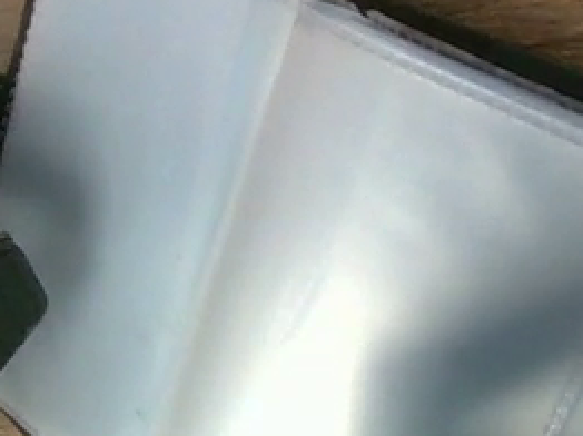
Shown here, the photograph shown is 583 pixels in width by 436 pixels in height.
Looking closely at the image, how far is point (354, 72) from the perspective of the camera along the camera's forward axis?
0.367 ft

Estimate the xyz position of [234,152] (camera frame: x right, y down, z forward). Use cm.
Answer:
(-0.8, -1.0, 12.9)

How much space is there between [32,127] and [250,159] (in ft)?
0.185

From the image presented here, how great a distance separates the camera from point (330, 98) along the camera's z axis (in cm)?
11.5

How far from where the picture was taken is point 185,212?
137mm

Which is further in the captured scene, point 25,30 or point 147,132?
point 25,30

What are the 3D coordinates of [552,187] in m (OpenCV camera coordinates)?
(0.029, -0.003, 0.093)

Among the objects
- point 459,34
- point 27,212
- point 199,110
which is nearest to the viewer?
point 459,34

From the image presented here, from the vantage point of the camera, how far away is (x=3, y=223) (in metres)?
0.173

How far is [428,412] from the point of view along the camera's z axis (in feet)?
0.345

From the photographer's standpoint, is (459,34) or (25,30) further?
(25,30)

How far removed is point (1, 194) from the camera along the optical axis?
0.174 metres

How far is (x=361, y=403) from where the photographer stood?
0.366ft

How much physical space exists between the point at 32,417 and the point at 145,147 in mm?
61

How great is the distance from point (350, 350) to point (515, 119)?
3.7 centimetres

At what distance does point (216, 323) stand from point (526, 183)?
0.179 feet

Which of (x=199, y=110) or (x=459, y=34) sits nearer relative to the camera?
(x=459, y=34)

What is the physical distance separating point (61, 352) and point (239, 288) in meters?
0.050

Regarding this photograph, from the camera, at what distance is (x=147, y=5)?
141mm

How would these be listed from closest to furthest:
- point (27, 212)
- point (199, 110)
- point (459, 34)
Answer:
1. point (459, 34)
2. point (199, 110)
3. point (27, 212)

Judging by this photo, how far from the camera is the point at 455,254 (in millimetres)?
102

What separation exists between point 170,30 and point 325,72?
0.033 m

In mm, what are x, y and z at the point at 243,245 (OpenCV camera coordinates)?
(-6, 4, 127)
